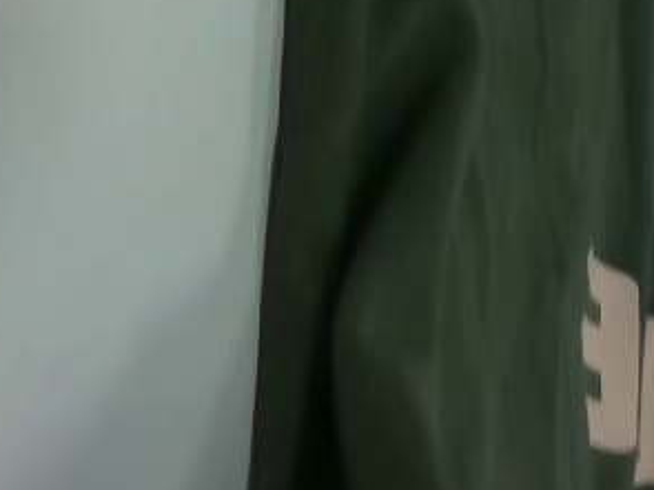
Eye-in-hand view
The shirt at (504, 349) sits 12.2 inches from the camera.
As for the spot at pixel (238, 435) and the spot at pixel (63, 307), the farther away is the spot at pixel (238, 435).
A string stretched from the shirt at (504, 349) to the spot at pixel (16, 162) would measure 6.5 inches.
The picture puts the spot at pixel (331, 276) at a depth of 8.9 inches.
